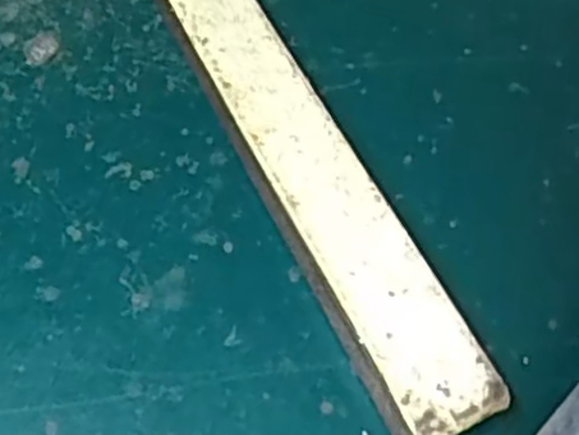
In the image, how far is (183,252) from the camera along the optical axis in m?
0.25

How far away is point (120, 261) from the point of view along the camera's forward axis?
0.803ft

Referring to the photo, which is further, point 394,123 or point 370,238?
point 394,123

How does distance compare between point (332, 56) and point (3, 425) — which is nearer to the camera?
point (3, 425)

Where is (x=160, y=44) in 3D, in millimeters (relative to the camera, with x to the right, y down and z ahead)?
(-45, -61, 286)

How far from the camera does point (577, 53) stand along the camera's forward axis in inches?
11.46

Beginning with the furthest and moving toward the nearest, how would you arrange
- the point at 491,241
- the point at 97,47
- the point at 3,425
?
the point at 97,47
the point at 491,241
the point at 3,425

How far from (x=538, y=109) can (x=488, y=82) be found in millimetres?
19

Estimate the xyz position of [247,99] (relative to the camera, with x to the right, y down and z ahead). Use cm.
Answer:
(-1.3, -3.6, 25.3)

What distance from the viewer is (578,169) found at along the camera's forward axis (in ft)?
0.87

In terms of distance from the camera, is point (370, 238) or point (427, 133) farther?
point (427, 133)

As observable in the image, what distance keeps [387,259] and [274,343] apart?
40 mm

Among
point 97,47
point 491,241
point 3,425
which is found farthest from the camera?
point 97,47

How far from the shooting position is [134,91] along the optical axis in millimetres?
275

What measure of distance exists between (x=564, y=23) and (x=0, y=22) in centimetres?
20.1

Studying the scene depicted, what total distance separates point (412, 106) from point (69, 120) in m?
0.11

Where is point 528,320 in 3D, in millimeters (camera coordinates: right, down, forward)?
(68, 29, 242)

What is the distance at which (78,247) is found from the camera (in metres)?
0.25

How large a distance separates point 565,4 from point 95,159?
17.6cm

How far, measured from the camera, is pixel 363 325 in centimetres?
21.9

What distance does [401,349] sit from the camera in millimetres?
216

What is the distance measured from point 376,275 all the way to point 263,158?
4.9cm

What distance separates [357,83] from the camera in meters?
0.28
